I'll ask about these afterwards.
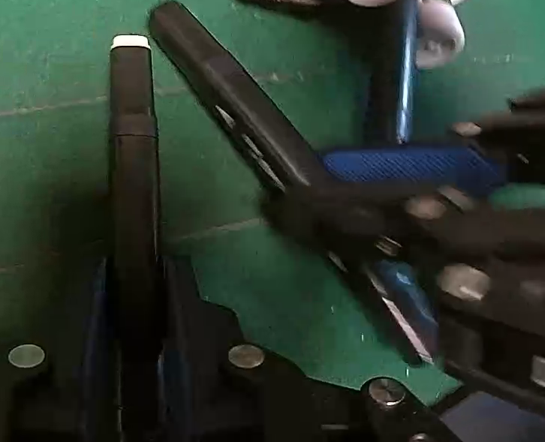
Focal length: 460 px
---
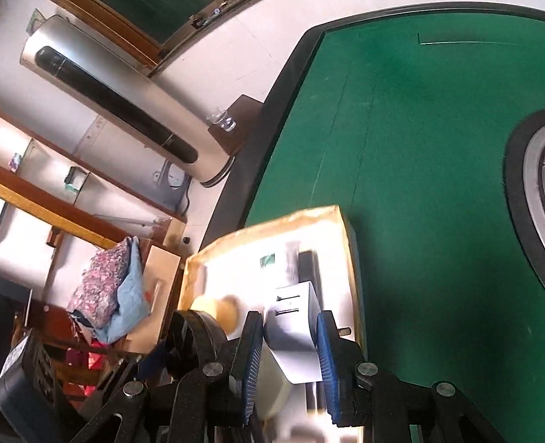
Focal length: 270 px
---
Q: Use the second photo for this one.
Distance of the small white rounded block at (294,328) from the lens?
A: About 10.9cm
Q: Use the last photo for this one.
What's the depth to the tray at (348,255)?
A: About 16.6cm
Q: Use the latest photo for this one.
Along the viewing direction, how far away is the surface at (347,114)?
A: About 28.0cm
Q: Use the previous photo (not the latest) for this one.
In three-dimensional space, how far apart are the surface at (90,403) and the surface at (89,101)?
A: About 9.6cm
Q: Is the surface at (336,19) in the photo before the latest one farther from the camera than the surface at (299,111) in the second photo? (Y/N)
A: N
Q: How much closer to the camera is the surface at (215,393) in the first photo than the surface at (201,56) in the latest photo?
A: 116.8cm
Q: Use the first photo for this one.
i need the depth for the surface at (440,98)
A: About 19.3cm
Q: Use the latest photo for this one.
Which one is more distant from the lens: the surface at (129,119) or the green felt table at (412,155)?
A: The surface at (129,119)
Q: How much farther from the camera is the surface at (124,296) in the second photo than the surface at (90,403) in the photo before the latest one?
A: 107.4cm
